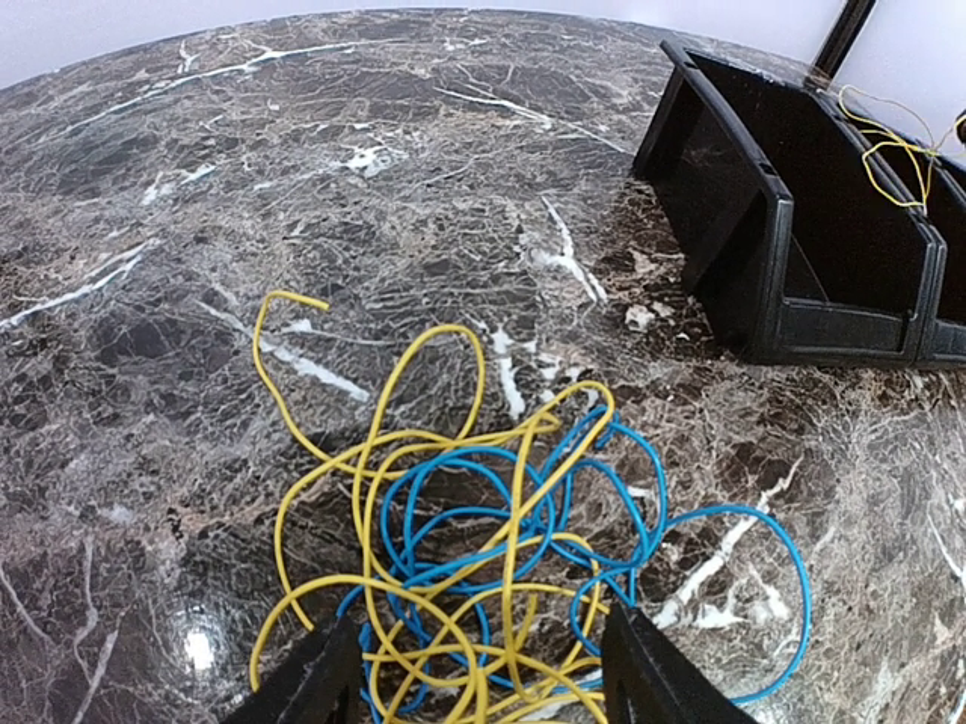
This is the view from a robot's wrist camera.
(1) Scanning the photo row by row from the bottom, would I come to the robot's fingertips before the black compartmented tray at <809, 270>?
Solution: yes
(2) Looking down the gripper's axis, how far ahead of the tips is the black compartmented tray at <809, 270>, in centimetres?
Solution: 20.2 cm
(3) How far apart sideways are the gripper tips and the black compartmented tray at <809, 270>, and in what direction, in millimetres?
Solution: 201 mm right
